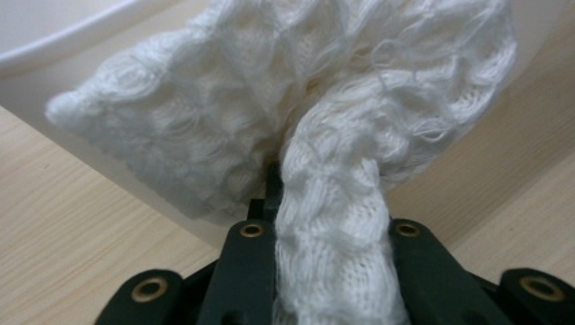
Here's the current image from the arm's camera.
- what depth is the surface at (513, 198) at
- 16.8 cm
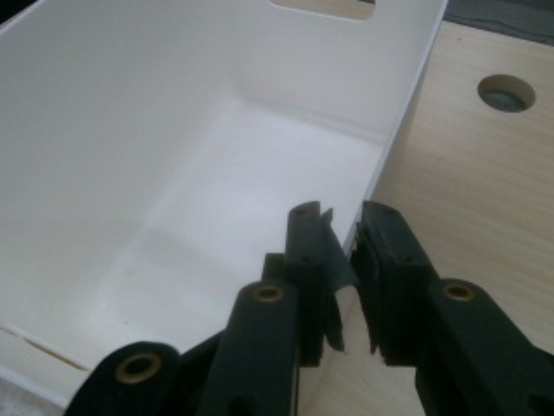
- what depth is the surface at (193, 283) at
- 26.0 cm
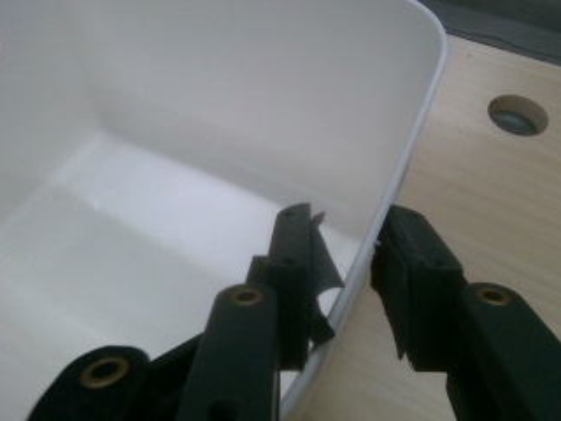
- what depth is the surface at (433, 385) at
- 20.2 cm
